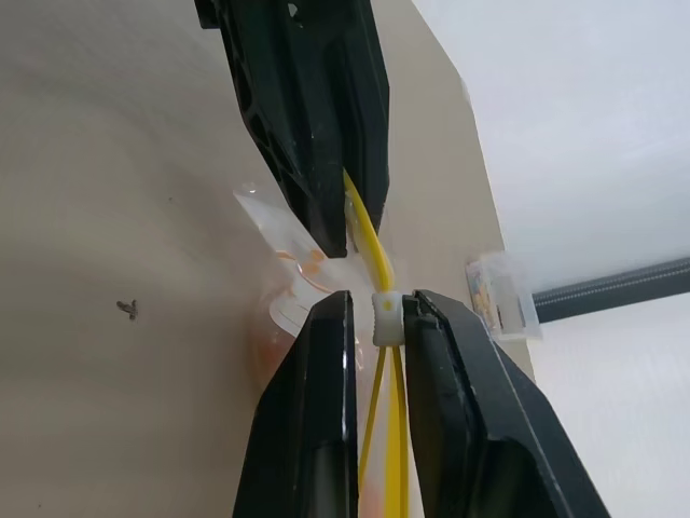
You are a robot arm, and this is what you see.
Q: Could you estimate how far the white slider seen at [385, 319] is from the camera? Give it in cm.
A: Maybe 9.3 cm.
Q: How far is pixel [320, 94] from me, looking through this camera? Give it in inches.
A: Roughly 4.0 in.
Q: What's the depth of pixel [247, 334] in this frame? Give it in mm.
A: That's 201 mm.
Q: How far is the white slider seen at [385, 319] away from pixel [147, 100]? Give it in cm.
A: ~16.4 cm
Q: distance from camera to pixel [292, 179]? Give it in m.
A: Pixel [292, 179] sits about 0.112 m away.
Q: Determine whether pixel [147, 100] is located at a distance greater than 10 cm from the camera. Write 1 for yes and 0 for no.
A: 1
